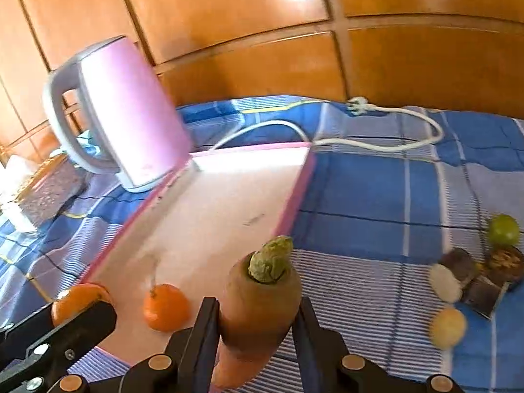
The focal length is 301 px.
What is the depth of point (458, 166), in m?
0.287
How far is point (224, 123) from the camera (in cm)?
55.0
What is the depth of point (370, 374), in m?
0.070
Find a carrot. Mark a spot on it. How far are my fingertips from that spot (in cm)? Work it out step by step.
Where the fingertips would meet: at (257, 307), depth ≈ 12.9 cm
Carrot: at (257, 309), depth ≈ 10.2 cm
Ahead = object depth − fingertip depth = 10.2 − 12.9 = -2.7 cm
Right of the fingertips ≈ 0.0 cm
Down from the fingertips ≈ -0.7 cm
Total distance = √(ahead² + right² + down²) = √((-2.7)² + 0.0² + (-0.7)²) = 2.8 cm
